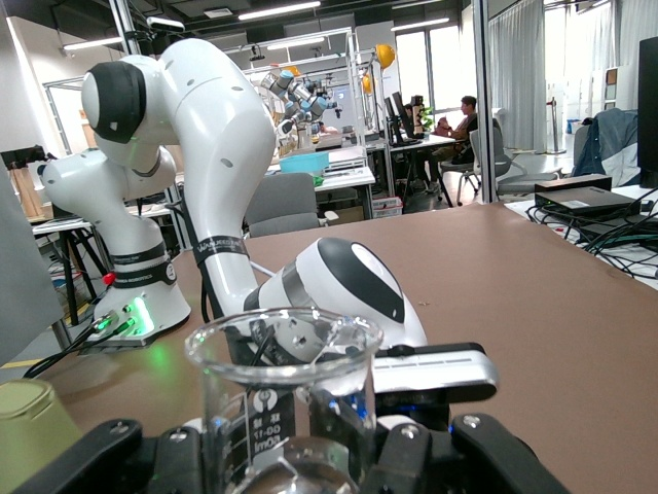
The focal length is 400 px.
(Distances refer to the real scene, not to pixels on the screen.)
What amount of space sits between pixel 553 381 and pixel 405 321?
1.027 ft

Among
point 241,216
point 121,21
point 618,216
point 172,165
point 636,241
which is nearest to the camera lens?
point 241,216

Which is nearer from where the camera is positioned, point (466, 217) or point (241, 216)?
point (241, 216)

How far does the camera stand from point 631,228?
0.911m

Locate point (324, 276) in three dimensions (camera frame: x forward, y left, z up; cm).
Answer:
(34.8, 0.6, -2.4)

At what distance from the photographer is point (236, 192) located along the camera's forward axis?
0.449 m

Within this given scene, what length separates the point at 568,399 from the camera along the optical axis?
1.664 ft

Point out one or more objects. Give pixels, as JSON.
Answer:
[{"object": "clear glass cup", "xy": [282, 397]}]

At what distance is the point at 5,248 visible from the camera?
1.438 meters

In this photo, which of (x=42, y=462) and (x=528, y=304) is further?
(x=528, y=304)

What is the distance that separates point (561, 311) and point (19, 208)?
1.845 meters

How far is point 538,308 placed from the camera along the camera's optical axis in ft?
2.377

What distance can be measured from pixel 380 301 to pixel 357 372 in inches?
10.08

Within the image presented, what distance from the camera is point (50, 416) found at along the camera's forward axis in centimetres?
29.0

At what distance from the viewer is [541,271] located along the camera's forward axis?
869mm

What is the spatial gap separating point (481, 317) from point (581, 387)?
0.724 ft

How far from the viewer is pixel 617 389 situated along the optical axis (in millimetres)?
509

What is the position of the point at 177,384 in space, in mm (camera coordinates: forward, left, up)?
(676, 263, -232)
